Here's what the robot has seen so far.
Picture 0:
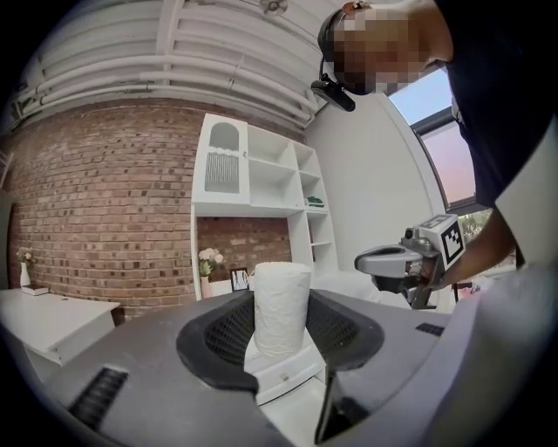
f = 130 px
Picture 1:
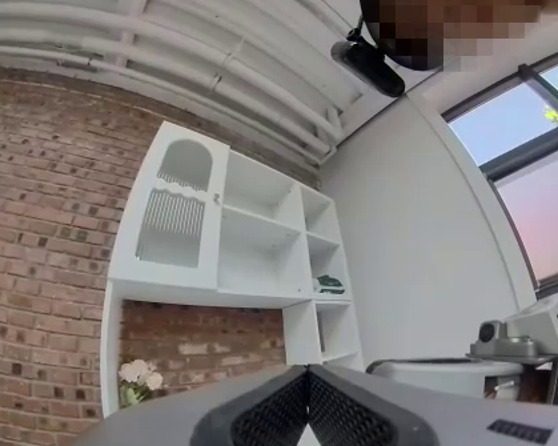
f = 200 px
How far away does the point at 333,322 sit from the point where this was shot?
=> About 100.0 cm from the camera.
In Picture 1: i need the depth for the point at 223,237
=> The point at 223,237 sits about 98.2 cm away.
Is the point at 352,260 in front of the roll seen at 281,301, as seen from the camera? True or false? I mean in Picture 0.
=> False.
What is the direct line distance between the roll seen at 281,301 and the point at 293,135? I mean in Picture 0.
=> The distance is about 208.4 cm.
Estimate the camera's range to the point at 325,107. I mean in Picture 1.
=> Estimated at 183.4 cm.
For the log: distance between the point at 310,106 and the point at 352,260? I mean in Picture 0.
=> Around 180.1 cm.
